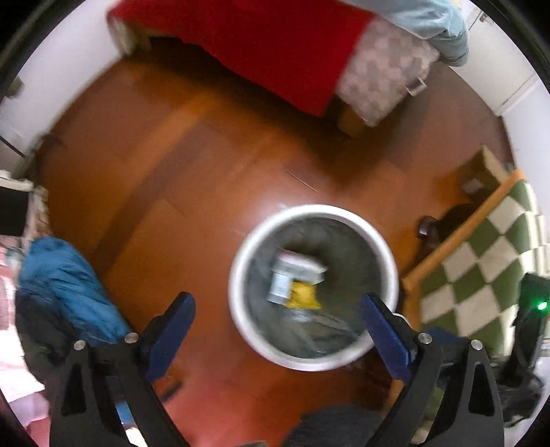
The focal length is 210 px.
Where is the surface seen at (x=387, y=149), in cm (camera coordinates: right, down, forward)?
(41.0, -31.2, 65.7)

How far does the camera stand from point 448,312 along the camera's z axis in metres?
0.268

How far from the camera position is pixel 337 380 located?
0.483 meters

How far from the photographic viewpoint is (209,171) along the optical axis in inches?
23.08

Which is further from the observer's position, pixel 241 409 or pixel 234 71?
pixel 234 71

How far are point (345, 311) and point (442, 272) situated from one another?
0.801ft

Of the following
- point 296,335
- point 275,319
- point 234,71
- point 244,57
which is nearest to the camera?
point 296,335

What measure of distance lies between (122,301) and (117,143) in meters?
0.588

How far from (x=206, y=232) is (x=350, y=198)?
1.399 feet

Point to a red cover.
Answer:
[275, 45]

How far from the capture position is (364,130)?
2.182 ft

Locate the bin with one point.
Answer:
(257, 321)

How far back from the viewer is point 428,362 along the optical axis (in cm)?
5.0

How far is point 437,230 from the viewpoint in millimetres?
505

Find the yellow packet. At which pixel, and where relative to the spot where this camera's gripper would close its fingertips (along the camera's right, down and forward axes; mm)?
[304, 296], offset (64, 110, 339)

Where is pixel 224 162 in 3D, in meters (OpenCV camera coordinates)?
(-0.158, -0.212, 0.595)

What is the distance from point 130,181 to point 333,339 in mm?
725

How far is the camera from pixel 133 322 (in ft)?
1.549

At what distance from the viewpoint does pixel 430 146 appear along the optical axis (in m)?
0.694

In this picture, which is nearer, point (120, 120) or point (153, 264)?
point (153, 264)
